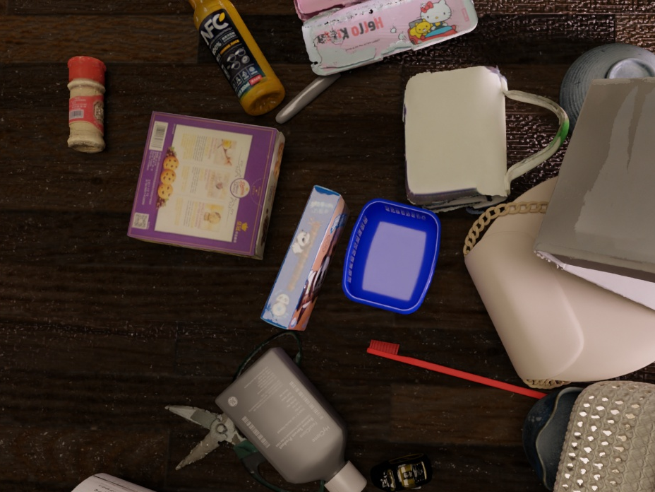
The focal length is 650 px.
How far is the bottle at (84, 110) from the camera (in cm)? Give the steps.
Edge pixels: (87, 56), (85, 153)
Physical span ≈ 11.5 cm
Span in pixels = √((87 − 85)² + (153 − 56)²) = 97 px
Depth = focal length × physical span / span in pixels = 650 × 11.5 / 97 = 77.1 cm
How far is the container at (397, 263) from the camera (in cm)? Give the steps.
Edge pixels: (405, 204), (379, 308)
Physical span ≈ 11.8 cm
Span in pixels = √((405 − 379)² + (308 − 204)²) = 107 px
Depth = focal length × physical span / span in pixels = 650 × 11.8 / 107 = 71.7 cm
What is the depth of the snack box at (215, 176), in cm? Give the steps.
Edge pixels: (139, 172), (274, 195)
Physical span ≈ 15.3 cm
Span in pixels = √((274 − 139)² + (195 − 172)²) = 137 px
Depth = focal length × physical span / span in pixels = 650 × 15.3 / 137 = 72.6 cm
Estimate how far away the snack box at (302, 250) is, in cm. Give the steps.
Edge pixels: (335, 191), (280, 327)
Physical span ≈ 16.0 cm
Span in pixels = √((335 − 280)² + (327 − 191)²) = 147 px
Depth = focal length × physical span / span in pixels = 650 × 16.0 / 147 = 70.7 cm
